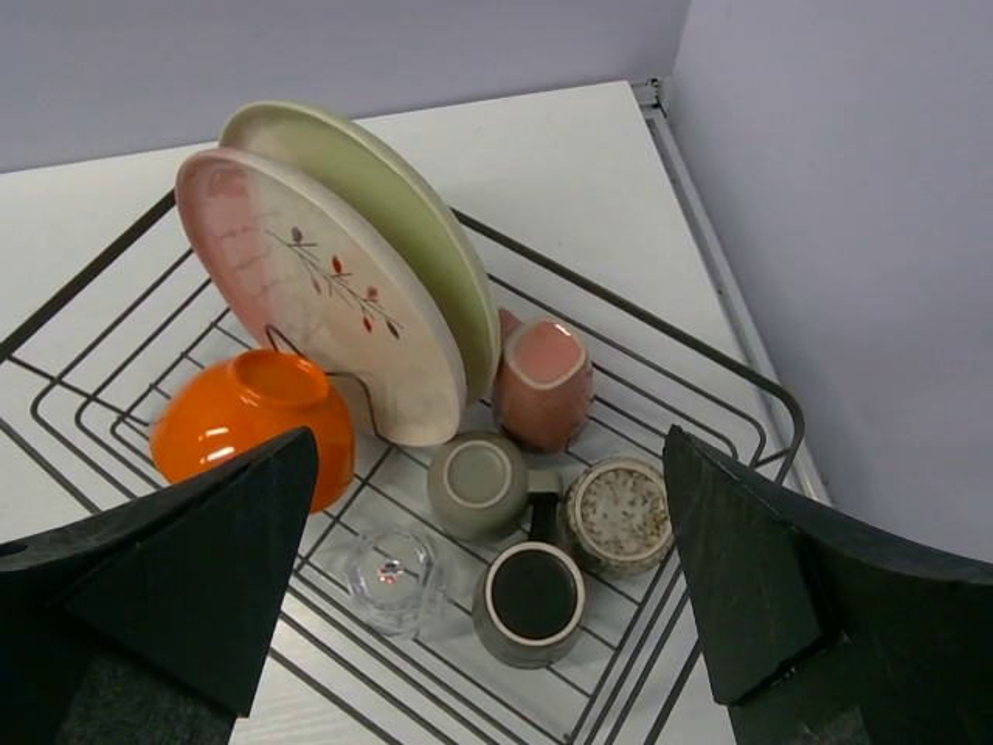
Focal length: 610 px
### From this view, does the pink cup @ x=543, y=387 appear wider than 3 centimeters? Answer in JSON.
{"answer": true}

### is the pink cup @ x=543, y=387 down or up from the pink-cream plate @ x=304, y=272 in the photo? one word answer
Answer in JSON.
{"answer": "down"}

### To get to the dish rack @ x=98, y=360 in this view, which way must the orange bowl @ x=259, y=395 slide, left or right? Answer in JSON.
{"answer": "left"}

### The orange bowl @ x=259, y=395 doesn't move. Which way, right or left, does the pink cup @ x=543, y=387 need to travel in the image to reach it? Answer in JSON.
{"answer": "left"}

